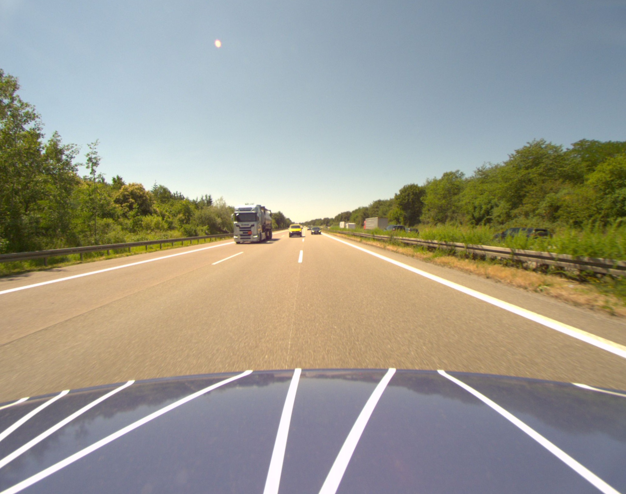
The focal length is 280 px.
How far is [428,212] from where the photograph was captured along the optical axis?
7199 centimetres

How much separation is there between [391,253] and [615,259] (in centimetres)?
1051

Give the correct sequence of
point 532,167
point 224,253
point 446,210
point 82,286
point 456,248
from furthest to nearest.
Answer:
point 446,210 > point 532,167 > point 224,253 > point 456,248 > point 82,286

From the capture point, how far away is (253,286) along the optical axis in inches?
310

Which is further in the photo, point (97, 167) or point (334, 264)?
point (97, 167)

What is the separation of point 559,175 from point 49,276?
53.0m

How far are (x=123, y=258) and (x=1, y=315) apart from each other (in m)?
11.2

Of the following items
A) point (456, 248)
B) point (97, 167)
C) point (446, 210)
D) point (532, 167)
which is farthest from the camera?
point (446, 210)

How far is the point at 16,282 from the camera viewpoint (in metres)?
8.93

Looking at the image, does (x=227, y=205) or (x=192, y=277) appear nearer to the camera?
(x=192, y=277)

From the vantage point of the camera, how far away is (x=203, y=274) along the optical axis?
999cm

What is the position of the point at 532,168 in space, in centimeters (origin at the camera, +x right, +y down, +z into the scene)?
(3138, -1139, 4118)

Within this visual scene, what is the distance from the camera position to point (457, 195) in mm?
56466

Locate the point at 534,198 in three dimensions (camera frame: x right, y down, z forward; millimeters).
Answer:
(29005, -6479, 37949)

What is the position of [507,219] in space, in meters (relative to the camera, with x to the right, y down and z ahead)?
(27.82, -4.05, 41.41)

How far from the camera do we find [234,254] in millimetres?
17310

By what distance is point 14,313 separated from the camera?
5632 millimetres

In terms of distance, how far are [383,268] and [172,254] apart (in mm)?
13990

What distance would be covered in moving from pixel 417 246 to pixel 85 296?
14.8 metres

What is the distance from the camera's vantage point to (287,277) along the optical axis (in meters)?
9.11

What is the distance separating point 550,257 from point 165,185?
66.5 metres

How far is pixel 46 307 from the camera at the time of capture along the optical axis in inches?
237

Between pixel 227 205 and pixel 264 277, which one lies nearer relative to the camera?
pixel 264 277
